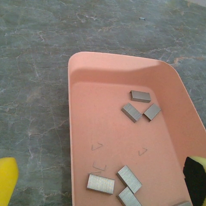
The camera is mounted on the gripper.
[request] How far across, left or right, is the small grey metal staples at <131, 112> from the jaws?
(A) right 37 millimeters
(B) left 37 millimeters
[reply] (A) right 37 millimeters
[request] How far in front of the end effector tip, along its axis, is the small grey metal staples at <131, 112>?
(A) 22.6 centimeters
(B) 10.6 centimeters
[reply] (B) 10.6 centimeters
